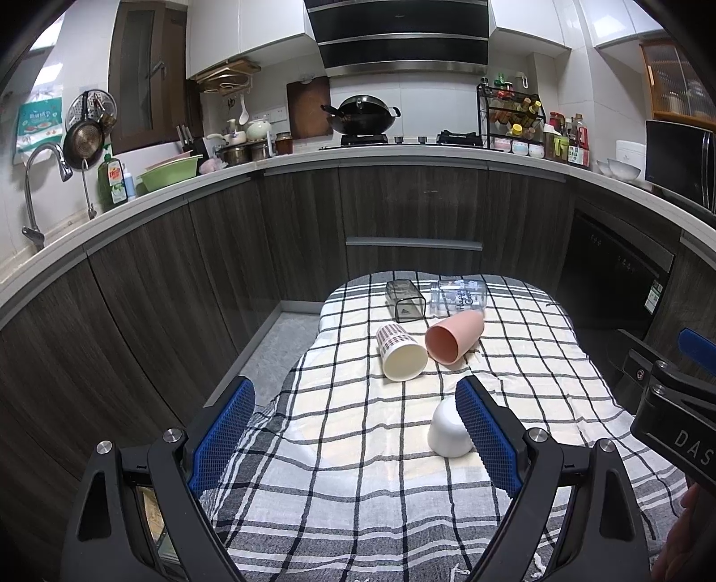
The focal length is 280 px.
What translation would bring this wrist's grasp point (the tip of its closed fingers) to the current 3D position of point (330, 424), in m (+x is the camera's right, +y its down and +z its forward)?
(-0.036, 0.140, 0.242)

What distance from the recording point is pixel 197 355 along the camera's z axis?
2.753 ft

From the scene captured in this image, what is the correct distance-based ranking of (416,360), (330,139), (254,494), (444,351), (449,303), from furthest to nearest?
(330,139), (449,303), (444,351), (416,360), (254,494)

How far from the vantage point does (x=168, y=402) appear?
685 millimetres

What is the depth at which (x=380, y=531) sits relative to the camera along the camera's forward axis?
218 mm

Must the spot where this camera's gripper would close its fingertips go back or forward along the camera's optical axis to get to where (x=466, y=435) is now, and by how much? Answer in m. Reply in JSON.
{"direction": "forward", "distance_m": 0.149}

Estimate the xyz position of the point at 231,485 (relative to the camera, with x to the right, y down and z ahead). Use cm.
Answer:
(-14.0, 20.5, 23.8)

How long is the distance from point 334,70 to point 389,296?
1425mm

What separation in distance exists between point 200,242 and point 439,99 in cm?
142.3

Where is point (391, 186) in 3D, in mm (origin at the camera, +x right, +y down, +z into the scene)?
(144, -465, 1016)

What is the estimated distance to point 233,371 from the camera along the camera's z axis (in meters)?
1.060

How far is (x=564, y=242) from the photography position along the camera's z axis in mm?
918

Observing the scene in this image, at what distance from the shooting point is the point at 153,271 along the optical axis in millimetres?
629

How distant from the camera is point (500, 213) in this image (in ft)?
3.151

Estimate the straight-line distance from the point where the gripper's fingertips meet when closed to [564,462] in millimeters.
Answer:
100

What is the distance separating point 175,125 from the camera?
107.1 centimetres

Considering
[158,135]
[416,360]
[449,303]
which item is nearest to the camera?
[416,360]

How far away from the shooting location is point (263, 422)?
35.7 centimetres

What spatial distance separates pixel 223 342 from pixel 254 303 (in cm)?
27.7

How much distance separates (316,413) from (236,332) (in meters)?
0.824

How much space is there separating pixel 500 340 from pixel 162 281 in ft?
2.926

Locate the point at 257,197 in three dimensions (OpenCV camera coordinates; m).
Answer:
(-0.444, -0.483, 1.127)

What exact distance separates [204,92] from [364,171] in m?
1.363

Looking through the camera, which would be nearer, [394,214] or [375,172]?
[375,172]

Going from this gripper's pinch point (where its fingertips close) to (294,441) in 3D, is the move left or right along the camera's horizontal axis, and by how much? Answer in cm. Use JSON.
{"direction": "left", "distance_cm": 8.5}

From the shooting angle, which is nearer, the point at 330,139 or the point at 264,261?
the point at 264,261

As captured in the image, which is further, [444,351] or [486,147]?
[486,147]
